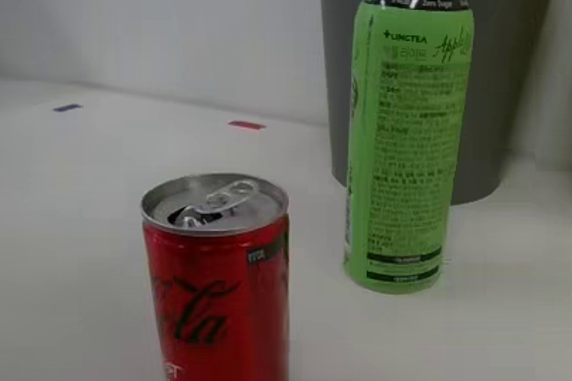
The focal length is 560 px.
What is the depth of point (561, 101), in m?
0.53
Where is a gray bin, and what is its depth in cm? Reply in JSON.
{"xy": [516, 21], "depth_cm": 39.1}
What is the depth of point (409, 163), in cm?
29.7
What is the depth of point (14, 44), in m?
0.83
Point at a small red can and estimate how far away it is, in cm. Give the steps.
Location: (217, 330)
Edge pixels: (156, 315), (287, 308)
Size in pixels = √((287 − 156)² + (315 − 308)²) = 131 px
Physical size ≈ 4.8 cm
Depth = focal length × physical size ÷ size in pixels = 560 × 4.8 ÷ 131 = 20.5 cm
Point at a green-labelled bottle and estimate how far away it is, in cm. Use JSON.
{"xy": [405, 99], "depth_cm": 28.0}
